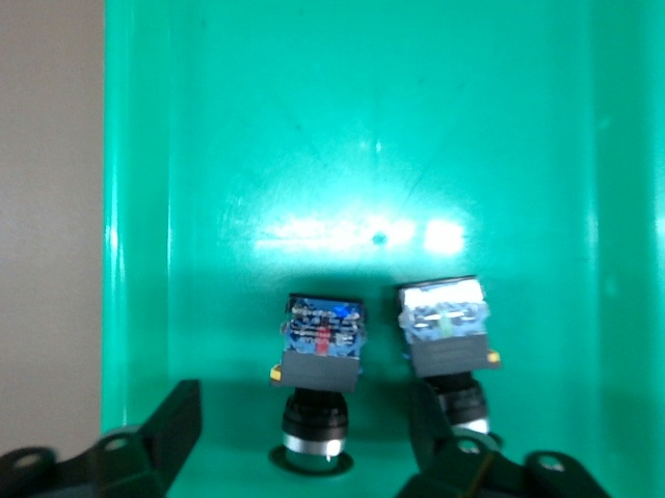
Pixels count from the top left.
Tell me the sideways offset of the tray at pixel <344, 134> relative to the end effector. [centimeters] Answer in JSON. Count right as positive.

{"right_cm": 1.6}

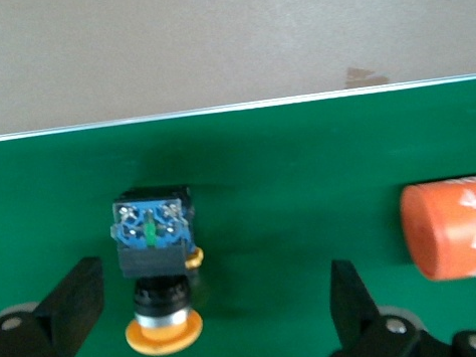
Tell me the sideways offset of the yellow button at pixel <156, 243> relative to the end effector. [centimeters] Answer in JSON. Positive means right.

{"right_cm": -3.0}

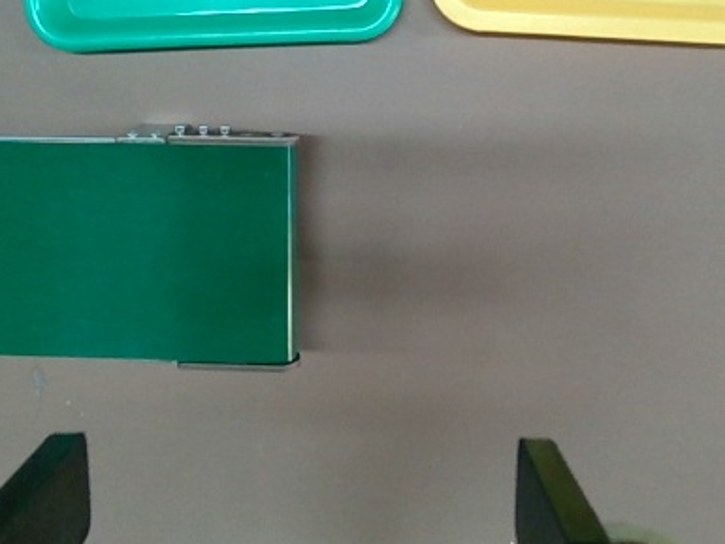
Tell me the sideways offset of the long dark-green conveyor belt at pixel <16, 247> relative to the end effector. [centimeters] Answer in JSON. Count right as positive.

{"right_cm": -21.1}

